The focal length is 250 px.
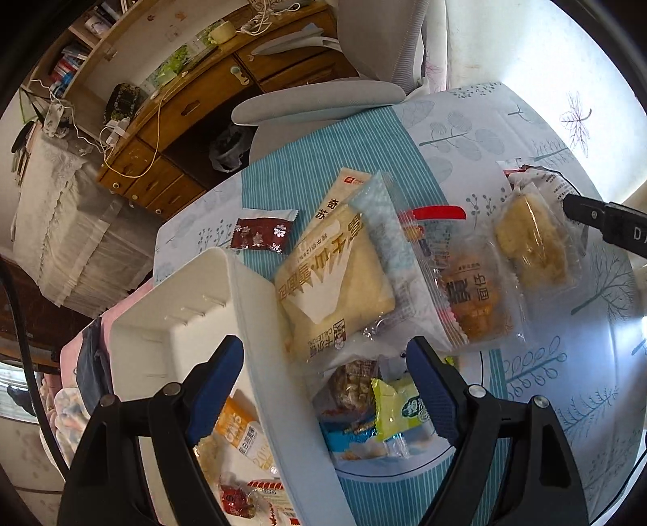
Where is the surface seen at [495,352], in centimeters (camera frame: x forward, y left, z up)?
(16.6, -14.6, -6.6)

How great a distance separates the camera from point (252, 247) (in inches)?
10.75

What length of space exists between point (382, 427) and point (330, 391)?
2.10 inches

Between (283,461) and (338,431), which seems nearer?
(283,461)

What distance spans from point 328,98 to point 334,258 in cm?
23.0

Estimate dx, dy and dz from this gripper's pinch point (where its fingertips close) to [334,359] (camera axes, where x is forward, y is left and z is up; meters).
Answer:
(0.033, -0.009, -0.023)

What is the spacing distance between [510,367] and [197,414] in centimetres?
22.4

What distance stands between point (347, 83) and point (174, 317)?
15.22 inches

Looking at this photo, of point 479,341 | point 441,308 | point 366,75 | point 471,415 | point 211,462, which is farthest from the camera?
point 366,75

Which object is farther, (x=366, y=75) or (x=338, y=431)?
(x=366, y=75)

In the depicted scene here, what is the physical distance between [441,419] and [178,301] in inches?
10.63

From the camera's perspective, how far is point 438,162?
229 millimetres

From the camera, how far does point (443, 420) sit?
0.225ft

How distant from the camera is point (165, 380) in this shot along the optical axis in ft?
0.95

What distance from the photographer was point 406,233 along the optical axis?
139 mm

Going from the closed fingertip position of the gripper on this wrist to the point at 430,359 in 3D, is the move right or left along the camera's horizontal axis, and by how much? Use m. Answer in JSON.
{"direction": "right", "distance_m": 0.044}

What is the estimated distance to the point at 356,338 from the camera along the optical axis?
0.15 m

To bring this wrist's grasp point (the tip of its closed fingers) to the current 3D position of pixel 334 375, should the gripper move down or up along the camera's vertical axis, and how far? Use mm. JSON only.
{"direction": "down", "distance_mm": 45}

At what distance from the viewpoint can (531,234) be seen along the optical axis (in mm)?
132

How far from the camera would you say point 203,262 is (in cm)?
20.0

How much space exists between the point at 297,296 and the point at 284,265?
0.145 feet

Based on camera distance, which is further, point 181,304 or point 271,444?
point 181,304

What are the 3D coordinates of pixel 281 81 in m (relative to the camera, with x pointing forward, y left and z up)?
(0.685, 0.144, 0.691)

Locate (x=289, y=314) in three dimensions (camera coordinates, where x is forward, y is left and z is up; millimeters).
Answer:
(205, 27, -33)

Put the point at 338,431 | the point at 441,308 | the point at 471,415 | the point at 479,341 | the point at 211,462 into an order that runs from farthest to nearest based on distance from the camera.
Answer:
the point at 211,462
the point at 338,431
the point at 479,341
the point at 441,308
the point at 471,415

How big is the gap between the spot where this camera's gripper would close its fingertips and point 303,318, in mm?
55

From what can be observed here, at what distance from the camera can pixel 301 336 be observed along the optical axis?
182 mm
